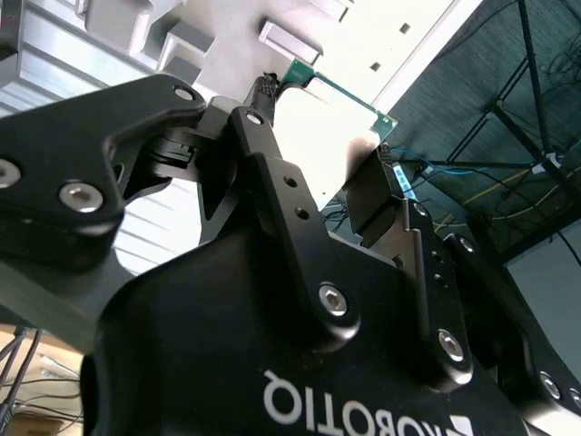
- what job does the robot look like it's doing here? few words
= handling an electronic part
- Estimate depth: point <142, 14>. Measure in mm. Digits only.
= 188
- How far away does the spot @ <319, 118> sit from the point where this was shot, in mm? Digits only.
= 143
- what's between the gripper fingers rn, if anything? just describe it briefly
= a flat, shiny piece with green edges
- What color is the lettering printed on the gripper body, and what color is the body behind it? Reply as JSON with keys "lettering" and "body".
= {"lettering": "white", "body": "black"}
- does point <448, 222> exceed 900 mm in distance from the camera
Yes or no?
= yes
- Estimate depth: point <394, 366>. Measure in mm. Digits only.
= 76
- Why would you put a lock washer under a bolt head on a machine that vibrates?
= It helps keep the bolt from working loose as the machine shakes.
